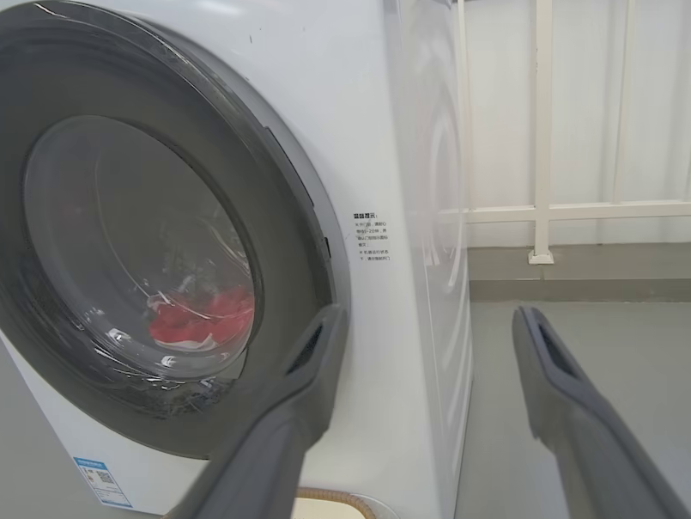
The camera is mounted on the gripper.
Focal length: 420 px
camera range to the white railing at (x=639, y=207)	0.95 m
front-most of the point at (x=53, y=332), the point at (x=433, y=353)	the point at (x=433, y=353)
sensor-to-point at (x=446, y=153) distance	0.51 m
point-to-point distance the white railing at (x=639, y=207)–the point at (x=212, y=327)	1.01 m
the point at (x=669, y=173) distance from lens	0.95 m
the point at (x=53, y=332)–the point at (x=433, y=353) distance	0.44 m
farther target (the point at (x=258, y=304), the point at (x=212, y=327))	the point at (x=212, y=327)
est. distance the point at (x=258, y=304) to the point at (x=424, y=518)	0.33 m
